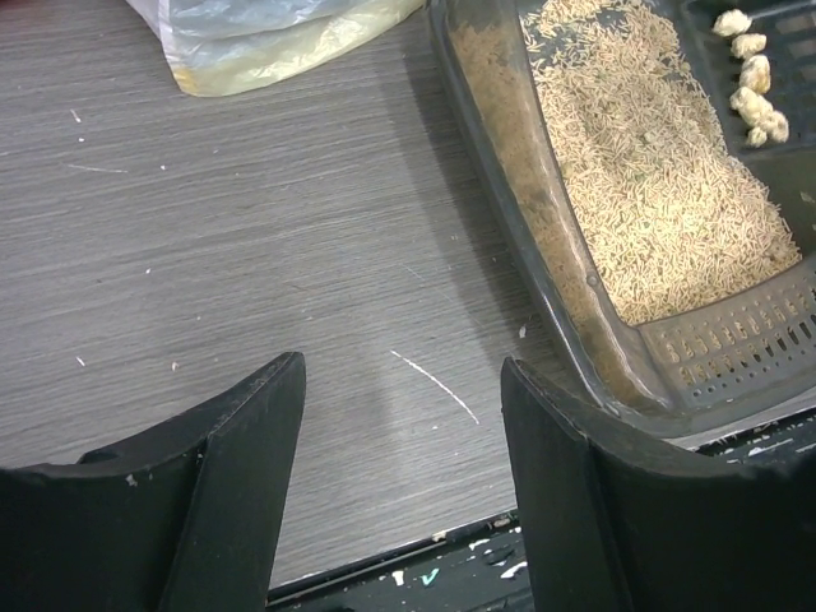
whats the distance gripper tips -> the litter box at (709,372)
Approximately 9 in.
